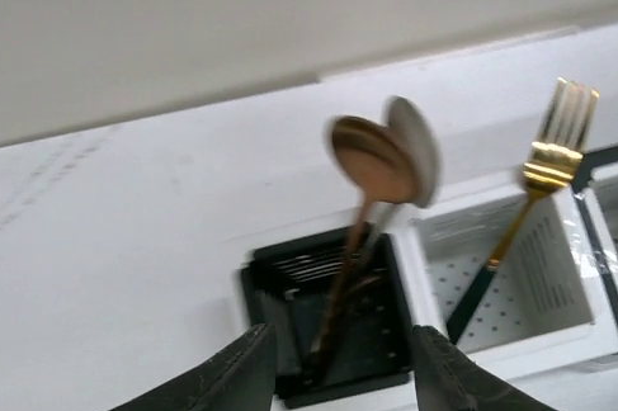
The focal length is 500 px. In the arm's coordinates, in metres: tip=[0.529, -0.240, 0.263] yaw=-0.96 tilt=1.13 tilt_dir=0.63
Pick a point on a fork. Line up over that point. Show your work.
Fork: at (550, 169)
Going straight down, the gripper lands at: (367, 373)
Offset right in the picture ≈ 0.098 m
Offset up in the picture ≈ 0.093 m
Picture right, in the arm's axes = (cos(yaw), sin(yaw)) = (cos(-0.96), sin(-0.96)) = (0.574, -0.819)
Picture up, in the arm's axes = (-sin(yaw), cos(yaw)) = (0.819, 0.574)
Move = offset right × picture right + offset up × picture up = 0.098 × (0.574, -0.819) + 0.093 × (0.819, 0.574) = (0.132, -0.027) m
New position = tip + move = (0.529, -0.240) + (0.132, -0.027) = (0.661, -0.267) m
Distance to move = √(0.132² + (-0.027)²) = 0.135 m
Lined up to begin with (within 0.02 m)? 0.135 ≥ 0.02, so no
